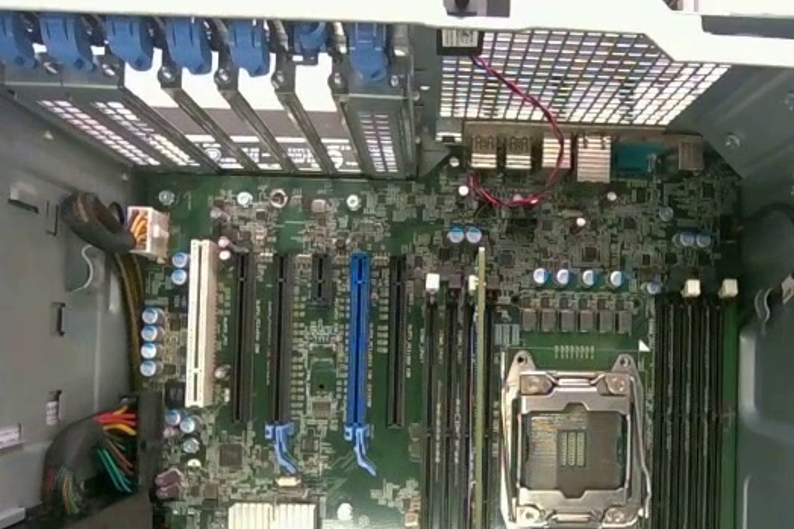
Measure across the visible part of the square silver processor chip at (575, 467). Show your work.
True size: about 8.3 cm
Endpoints: (575, 372), (575, 526)
Size in the image = 526 - 372 = 154 px
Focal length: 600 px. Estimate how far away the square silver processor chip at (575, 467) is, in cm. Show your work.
Depth = focal length * true size / size in the image = 600 * 8.3 / 154 = 32.3 cm
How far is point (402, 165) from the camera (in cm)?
30.0
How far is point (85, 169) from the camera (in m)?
0.27
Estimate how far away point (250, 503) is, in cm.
31.6
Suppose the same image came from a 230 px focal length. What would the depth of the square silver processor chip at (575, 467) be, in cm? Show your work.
Depth = focal length * true size / size in the image = 230 * 8.3 / 154 = 12.4 cm
